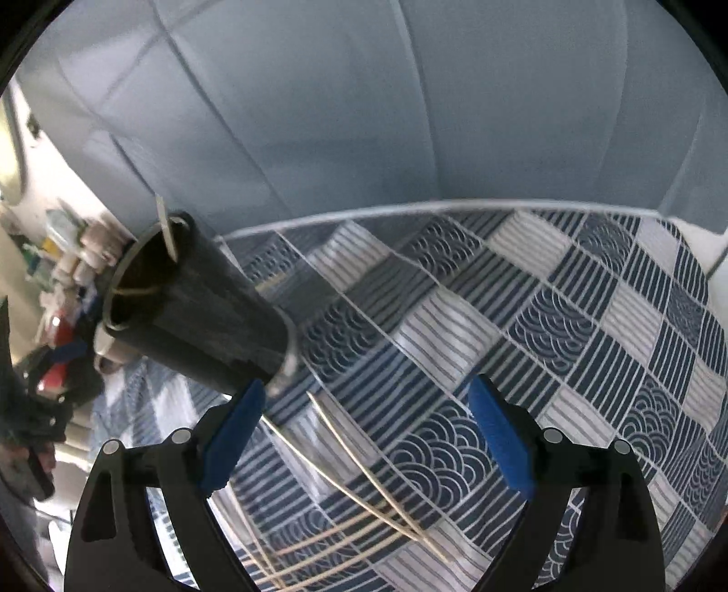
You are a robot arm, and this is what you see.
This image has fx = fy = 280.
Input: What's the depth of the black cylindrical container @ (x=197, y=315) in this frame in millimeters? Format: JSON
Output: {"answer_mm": 159}
